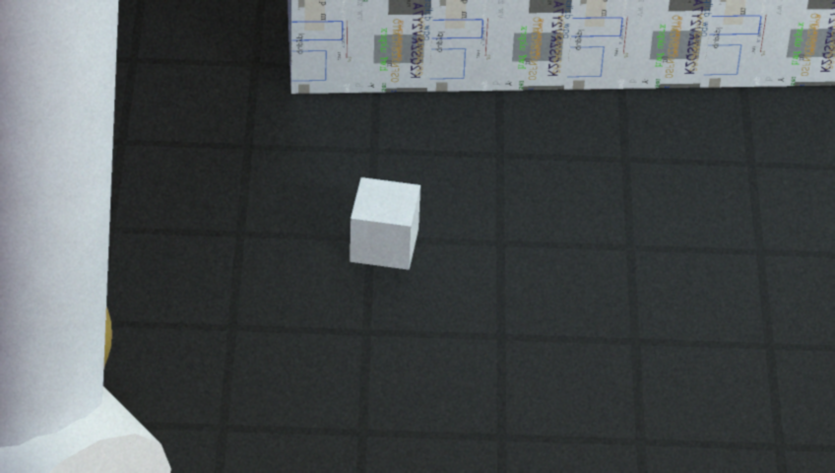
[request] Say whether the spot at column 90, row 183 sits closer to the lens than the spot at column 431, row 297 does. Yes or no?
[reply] Yes
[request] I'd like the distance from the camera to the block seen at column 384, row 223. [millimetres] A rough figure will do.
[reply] 1106
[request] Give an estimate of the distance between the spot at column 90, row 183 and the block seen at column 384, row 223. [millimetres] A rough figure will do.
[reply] 311
